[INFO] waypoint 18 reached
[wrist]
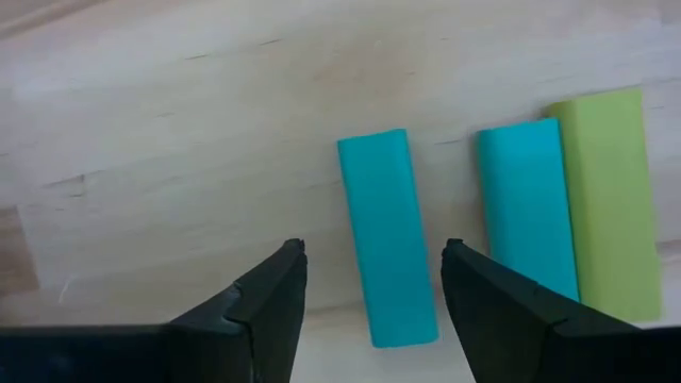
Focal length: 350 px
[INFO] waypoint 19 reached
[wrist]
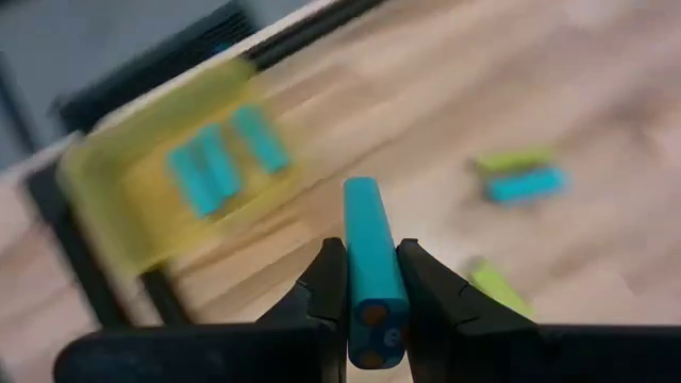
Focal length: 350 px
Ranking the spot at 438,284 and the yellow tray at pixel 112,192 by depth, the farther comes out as the yellow tray at pixel 112,192.
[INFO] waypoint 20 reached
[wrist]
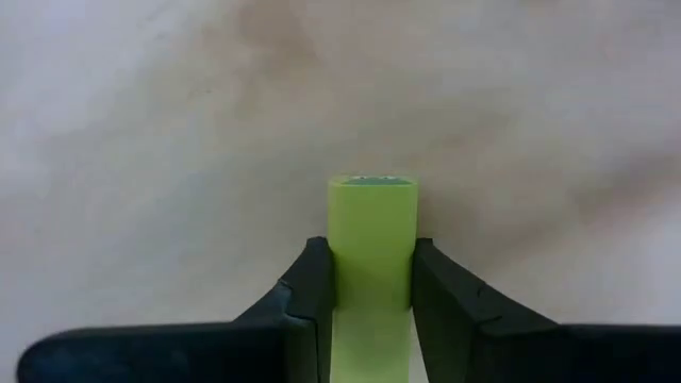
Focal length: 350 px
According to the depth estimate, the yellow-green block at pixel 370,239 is 9.4cm from the camera.
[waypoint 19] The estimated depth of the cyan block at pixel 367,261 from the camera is 9.0cm.
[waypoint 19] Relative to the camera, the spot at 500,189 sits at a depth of 35.1cm.
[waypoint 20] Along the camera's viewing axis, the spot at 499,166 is 10.7cm out.
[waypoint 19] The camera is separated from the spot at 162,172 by 36.7cm.
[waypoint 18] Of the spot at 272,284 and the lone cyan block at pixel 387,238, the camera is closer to the spot at 272,284.
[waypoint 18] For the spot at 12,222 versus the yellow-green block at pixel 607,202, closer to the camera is the yellow-green block at pixel 607,202.
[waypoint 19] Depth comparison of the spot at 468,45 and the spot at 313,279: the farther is the spot at 468,45.
